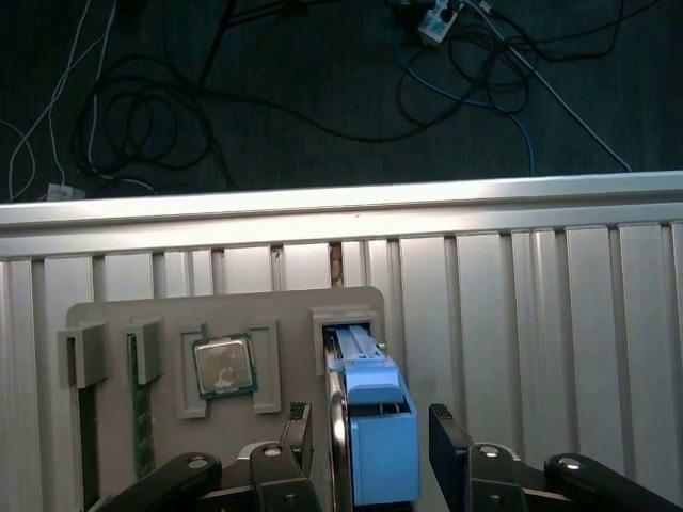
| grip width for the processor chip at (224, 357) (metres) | 0.03 |
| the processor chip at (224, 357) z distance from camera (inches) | 10 |
